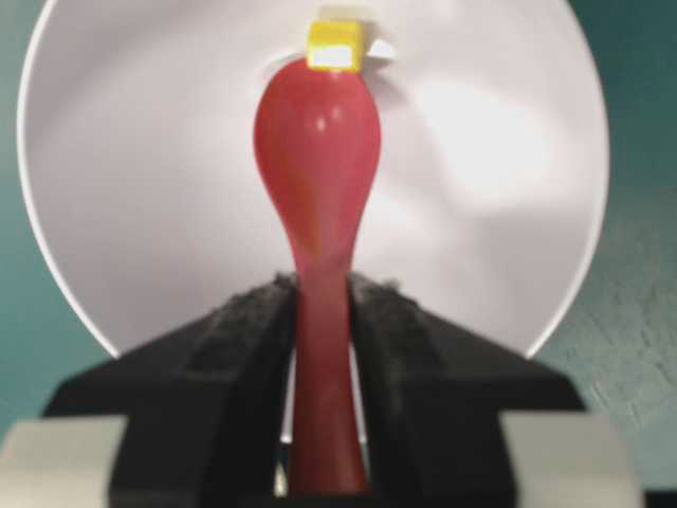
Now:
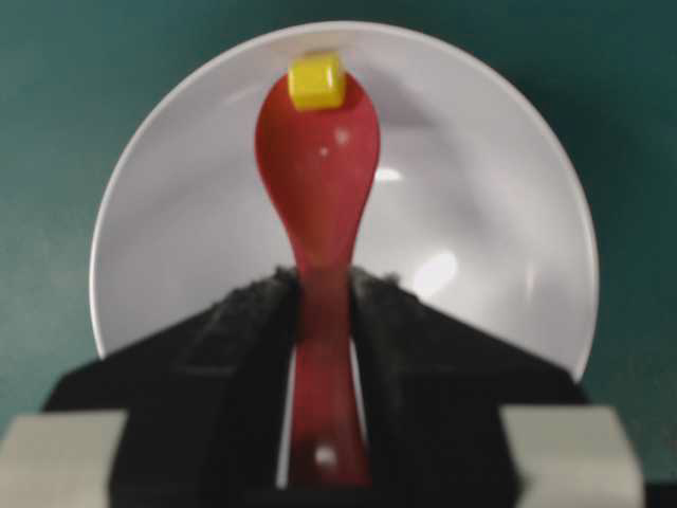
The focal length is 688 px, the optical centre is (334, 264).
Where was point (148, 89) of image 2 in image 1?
out of view
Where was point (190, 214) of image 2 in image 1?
[136, 79]
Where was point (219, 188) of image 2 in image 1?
[166, 44]
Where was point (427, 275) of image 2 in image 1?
[411, 135]
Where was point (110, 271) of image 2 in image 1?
[53, 164]
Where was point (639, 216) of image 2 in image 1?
[651, 62]
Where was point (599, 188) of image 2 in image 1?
[610, 28]
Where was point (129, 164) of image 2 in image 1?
[53, 32]
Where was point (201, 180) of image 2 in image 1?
[143, 37]
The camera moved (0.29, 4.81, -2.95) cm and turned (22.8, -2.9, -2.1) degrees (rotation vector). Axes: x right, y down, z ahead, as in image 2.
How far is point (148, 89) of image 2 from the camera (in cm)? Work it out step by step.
In image 1: out of view, so can't triangulate
Estimated depth ≈ 31.1 cm
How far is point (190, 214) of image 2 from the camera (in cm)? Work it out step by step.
In image 1: (136, 79)
Lens distortion: small
Corrected for the turn = (136, 79) rotated by (-22.8, 2.9, 2.1) degrees = (180, 352)
Parallax in y = 352 - 214 = 138 px
Pixels from centre = 352 - 264 = 88 px
Depth = (focal length · move down - pixels from centre · move ahead) / parallax = (688 · 4.81 - 88 · (-2.95)) / 138 = (3309.28 - (-259.6)) / 138 = 3568.88 / 138 = 25.9 cm
